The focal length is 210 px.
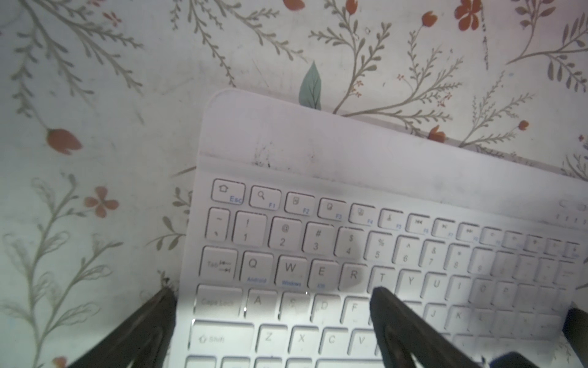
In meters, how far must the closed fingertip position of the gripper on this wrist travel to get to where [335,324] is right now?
0.03

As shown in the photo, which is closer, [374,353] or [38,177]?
[38,177]

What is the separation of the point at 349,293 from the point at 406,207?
0.05 m

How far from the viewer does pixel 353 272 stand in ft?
0.31

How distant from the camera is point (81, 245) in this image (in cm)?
8.2

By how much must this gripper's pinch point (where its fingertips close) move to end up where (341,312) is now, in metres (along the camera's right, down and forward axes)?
(0.029, 0.007, 0.001)

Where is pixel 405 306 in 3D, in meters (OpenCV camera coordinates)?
(0.048, 0.045, 0.079)

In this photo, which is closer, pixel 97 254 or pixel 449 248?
pixel 97 254

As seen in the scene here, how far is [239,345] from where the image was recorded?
91mm

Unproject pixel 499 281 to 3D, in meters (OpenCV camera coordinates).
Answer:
(0.122, 0.051, 0.113)

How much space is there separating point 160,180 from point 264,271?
0.06 metres

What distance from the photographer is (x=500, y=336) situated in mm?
116

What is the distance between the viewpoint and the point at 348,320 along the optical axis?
0.10 m

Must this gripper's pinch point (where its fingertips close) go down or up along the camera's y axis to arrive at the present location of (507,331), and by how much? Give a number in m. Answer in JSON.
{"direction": "down", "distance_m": 0.029}

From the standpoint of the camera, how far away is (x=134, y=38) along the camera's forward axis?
78 mm

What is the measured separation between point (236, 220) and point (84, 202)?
0.06 m

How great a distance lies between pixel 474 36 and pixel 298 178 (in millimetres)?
109

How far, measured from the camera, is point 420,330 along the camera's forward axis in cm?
6.7

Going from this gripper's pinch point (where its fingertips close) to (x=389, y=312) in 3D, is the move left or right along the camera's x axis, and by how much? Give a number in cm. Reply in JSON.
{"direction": "right", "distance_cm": 4.4}

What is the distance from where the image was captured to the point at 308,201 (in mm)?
92

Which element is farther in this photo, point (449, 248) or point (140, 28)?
point (449, 248)

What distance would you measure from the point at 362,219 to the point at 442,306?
0.07 m

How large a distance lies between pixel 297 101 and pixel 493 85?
104 mm

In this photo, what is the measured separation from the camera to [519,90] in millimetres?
107

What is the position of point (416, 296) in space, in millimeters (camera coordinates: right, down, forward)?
(69, 54, 103)
